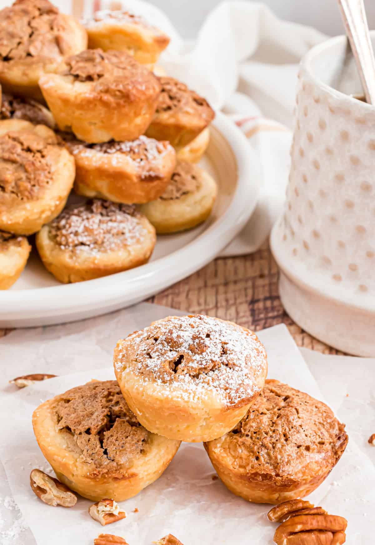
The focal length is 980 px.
[INFO] gripper opening for the mini muffin-shaped pastry at column 191, row 375: 47 millimetres
[INFO] max dimension of the stack of mini tarts at column 189, row 408: 99 millimetres
[INFO] range to the stack of mini tarts at column 189, row 408: 300 millimetres
[INFO] distance from camera to the pecan half at column 51, row 490: 311 millimetres
